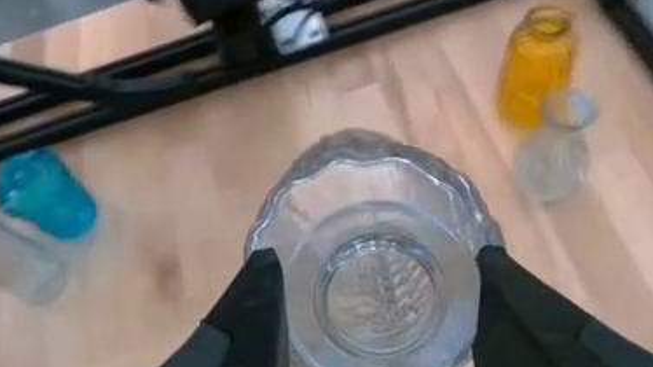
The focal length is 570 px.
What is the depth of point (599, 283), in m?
0.459
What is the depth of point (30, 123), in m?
0.648
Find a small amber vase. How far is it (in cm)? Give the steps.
Location: (538, 62)
Endpoints: (522, 128), (552, 8)
Apparent size = √((552 - 522)² + (128 - 8)²) = 124 px
Physical size ≈ 11.1 cm
Distance from the camera = focal length · physical size / apparent size = 570 · 11.1 / 124 = 51.0 cm
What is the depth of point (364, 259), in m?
0.109
